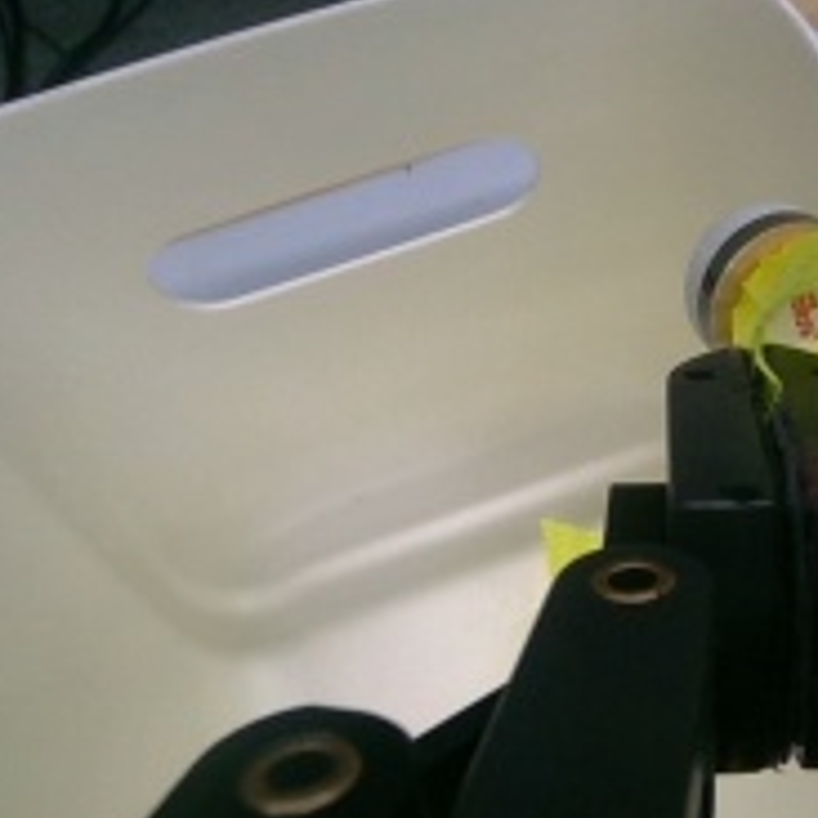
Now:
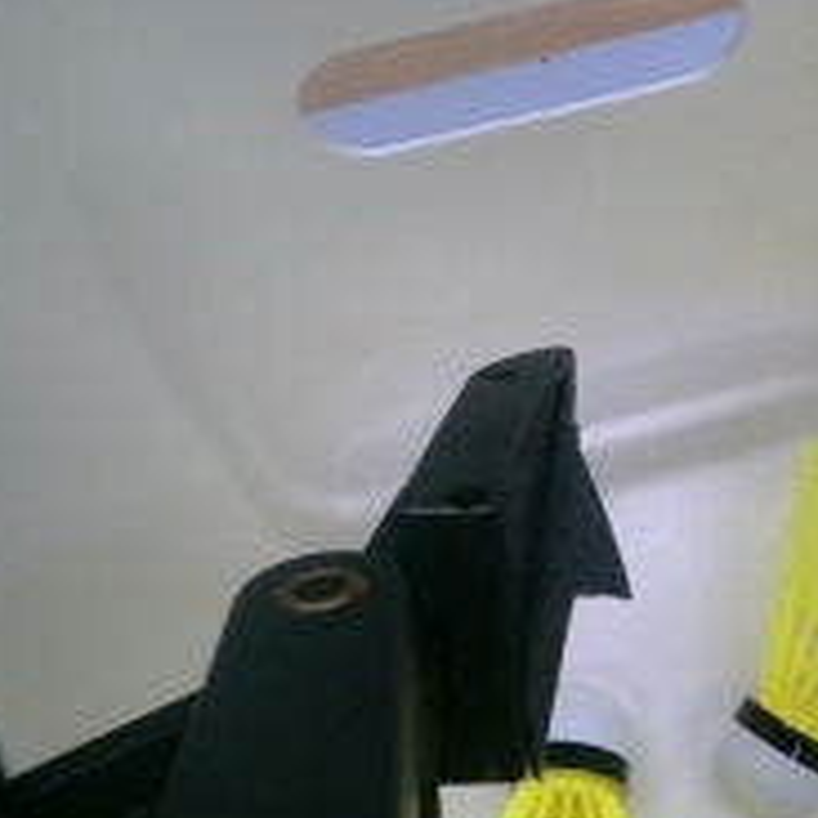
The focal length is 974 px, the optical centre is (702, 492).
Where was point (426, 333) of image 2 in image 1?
[303, 442]
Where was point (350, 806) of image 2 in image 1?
on the gripper
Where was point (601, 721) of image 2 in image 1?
hidden
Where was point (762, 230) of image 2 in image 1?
[596, 325]
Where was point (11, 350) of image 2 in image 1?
out of view
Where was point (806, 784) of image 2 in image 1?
hidden
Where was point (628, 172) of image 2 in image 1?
[461, 292]
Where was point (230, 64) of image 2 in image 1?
[84, 254]
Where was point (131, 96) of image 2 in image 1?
out of view
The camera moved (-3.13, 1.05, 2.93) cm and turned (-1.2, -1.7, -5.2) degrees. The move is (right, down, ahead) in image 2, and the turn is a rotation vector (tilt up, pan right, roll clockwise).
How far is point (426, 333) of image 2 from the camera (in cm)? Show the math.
Match in image 1: (303, 442)
Lens distortion: small
Without the rotation = (303, 442) rotated by (1.2, 1.7, 5.2) degrees = (343, 388)
Disparity in x = 343 − 426 = -83 px
Pixels from centre = 343 − 702 = -359 px
Depth = (focal length × move right − pixels from centre × move ahead) ÷ disparity = (974 × (-3.13) − (-359) × 2.93) ÷ (-83) = (-3048.62 − (-1051.87)) ÷ (-83) = -1996.75 ÷ (-83) = 24.1 cm
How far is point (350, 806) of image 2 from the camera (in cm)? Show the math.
Match in image 1: it moves with the camera, so can't triangulate
Estimated depth ≈ 5.8 cm
